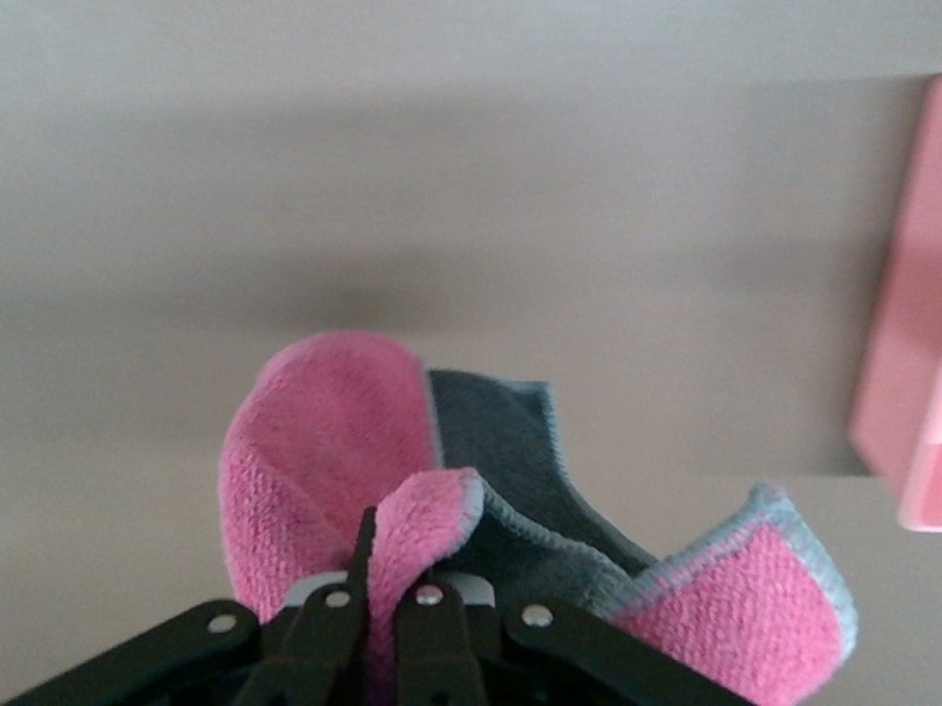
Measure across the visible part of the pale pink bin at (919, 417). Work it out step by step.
Real size ≈ 28.2 cm
Edge pixels: (918, 140), (918, 528)
Apparent size = 528 - 140 = 388 px
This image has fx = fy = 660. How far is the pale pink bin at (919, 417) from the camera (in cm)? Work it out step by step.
Depth = focal length · real size / apparent size = 660 · 28.2 / 388 = 48.0 cm
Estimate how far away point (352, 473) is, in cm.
19.0
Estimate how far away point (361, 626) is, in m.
0.109
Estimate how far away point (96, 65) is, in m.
0.498
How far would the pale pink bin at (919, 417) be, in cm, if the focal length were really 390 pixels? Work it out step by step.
Depth = focal length · real size / apparent size = 390 · 28.2 / 388 = 28.3 cm
